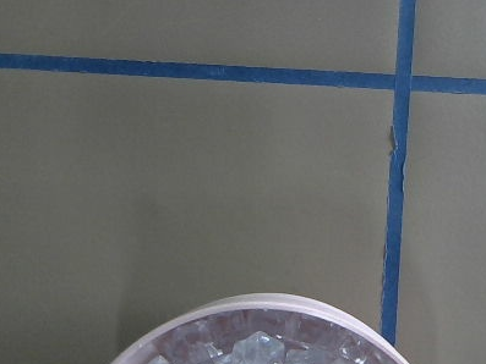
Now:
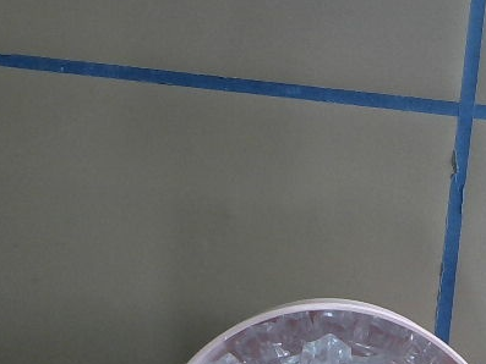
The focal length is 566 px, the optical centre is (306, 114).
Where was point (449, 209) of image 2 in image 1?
[390, 188]
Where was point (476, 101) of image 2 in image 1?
[413, 73]
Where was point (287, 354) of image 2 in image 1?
[220, 354]
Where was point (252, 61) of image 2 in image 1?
[172, 42]
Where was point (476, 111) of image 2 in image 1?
[413, 83]
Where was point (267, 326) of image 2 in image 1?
[198, 325]
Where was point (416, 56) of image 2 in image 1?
[347, 28]
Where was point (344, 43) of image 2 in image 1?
[269, 17]
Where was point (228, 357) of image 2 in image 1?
[159, 360]
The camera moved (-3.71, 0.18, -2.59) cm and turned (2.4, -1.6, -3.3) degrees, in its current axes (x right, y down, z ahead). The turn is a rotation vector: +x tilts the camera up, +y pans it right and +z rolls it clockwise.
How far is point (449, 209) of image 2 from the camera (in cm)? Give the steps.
In image 1: (390, 188)
Lens distortion: small
Corrected for the turn = (390, 188) rotated by (-2.4, 1.6, 3.3) degrees = (402, 218)
Disparity in x = 402 − 449 = -47 px
Pixels from centre = 402 − 306 = 96 px
Depth = (focal length × move right − pixels from centre × move ahead) ÷ disparity = (566 × (-3.71) − 96 × (-2.59)) ÷ (-47) = (-2099.86 − (-248.64)) ÷ (-47) = -1851.22 ÷ (-47) = 39.4 cm
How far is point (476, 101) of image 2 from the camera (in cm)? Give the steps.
In image 1: (413, 73)
Lens distortion: small
Corrected for the turn = (413, 73) rotated by (-2.4, 1.6, 3.3) degrees = (431, 103)
Disparity in x = 431 − 476 = -45 px
Pixels from centre = 431 − 306 = 125 px
Depth = (focal length × move right − pixels from centre × move ahead) ÷ disparity = (566 × (-3.71) − 125 × (-2.59)) ÷ (-45) = (-2099.86 − (-323.75)) ÷ (-45) = -1776.11 ÷ (-45) = 39.5 cm
